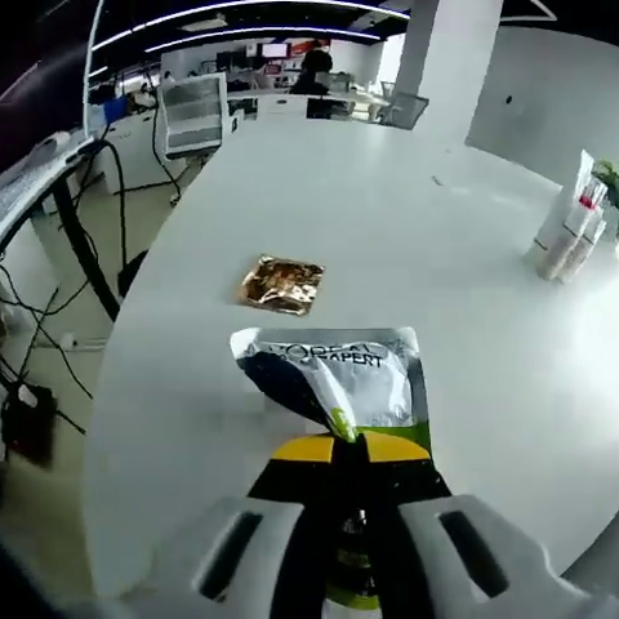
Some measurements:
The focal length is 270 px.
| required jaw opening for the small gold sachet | 6.6 cm |
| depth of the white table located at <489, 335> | 23.2 cm |
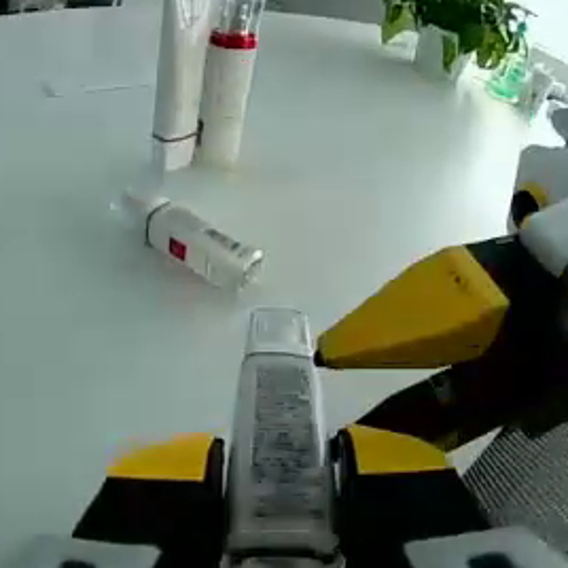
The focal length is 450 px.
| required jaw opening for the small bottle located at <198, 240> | 3.5 cm |
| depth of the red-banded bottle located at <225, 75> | 37.5 cm |
